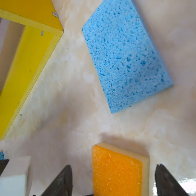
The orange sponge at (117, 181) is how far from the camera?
0.150 metres

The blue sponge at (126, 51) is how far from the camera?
0.142 metres

